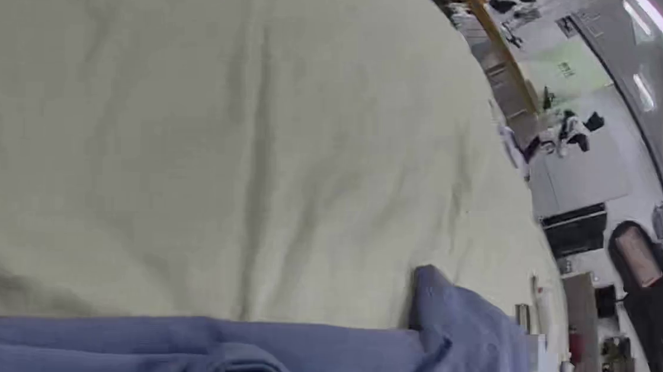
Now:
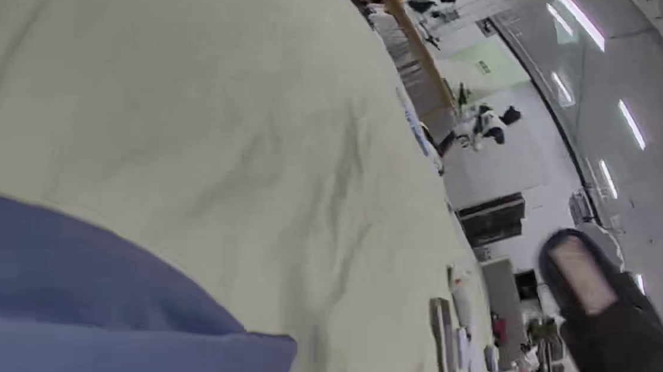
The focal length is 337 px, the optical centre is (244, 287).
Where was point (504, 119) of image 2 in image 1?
[588, 125]
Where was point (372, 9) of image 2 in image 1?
[454, 8]
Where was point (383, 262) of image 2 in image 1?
[483, 267]
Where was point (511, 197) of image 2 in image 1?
[594, 207]
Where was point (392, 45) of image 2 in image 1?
[475, 45]
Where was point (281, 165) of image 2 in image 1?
[421, 188]
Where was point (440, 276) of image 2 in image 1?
[525, 283]
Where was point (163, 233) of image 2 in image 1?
[367, 236]
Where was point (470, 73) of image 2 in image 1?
[554, 75]
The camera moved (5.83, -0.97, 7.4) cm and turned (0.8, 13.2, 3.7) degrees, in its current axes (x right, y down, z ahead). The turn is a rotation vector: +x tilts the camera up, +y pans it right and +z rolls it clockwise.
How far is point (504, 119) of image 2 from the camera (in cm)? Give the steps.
Same point in image 1: (588, 125)
Lens distortion: too large to triangulate
Depth by eye ≈ 292.4 cm
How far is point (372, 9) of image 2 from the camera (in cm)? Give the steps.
Same point in image 1: (454, 8)
Lens distortion: too large to triangulate
Depth by eye ≈ 305.8 cm
